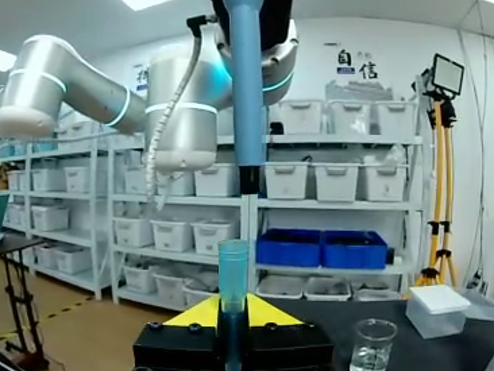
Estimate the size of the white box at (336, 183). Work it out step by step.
Actual size ~ 22.2 cm
Edge pixels: (336, 163), (336, 200)
Apparent size = 200 - 163 = 37 px
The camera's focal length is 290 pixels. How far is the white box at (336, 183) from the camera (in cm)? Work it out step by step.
Depth = focal length * actual size / apparent size = 290 * 22.2 / 37 = 174.0 cm
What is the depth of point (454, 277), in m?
1.565
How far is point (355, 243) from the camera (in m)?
1.962
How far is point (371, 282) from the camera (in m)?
2.034
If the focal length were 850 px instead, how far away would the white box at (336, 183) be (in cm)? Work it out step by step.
Depth = focal length * actual size / apparent size = 850 * 22.2 / 37 = 510.0 cm
